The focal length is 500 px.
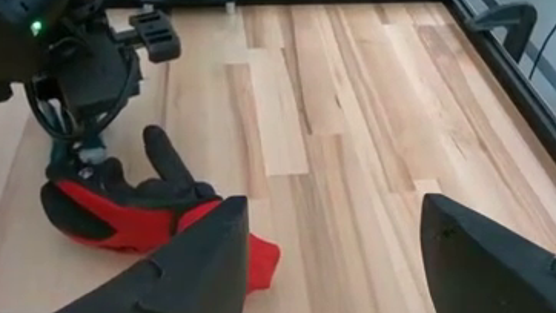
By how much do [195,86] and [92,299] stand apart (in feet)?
1.649

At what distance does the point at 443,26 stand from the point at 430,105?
0.173 meters

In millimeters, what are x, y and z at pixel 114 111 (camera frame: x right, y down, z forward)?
(-122, -34, 373)

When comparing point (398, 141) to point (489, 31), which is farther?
point (489, 31)

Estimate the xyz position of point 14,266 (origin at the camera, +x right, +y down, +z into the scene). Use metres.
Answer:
(-0.203, 0.084, 0.392)

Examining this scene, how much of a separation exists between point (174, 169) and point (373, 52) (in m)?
0.322

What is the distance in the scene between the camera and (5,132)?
0.489 meters

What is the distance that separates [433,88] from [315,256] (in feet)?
0.890

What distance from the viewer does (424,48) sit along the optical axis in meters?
0.622

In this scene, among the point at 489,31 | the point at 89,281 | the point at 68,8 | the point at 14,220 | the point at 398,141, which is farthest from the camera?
the point at 489,31

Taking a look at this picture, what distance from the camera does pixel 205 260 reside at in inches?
2.87

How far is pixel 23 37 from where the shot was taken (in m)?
0.295

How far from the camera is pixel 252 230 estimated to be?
1.397 ft

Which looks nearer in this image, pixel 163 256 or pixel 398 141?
pixel 163 256

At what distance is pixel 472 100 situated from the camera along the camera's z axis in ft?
1.826

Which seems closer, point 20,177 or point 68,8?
point 68,8

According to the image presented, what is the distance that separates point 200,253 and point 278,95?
0.477 m

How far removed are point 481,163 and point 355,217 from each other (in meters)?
0.151

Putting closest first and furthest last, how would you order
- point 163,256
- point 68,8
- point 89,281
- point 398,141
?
1. point 163,256
2. point 68,8
3. point 89,281
4. point 398,141

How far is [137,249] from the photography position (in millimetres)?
393

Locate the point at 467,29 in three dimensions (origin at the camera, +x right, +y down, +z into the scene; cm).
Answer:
(25.1, -16.7, 64.1)

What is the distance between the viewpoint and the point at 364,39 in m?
0.629

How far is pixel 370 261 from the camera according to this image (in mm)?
411
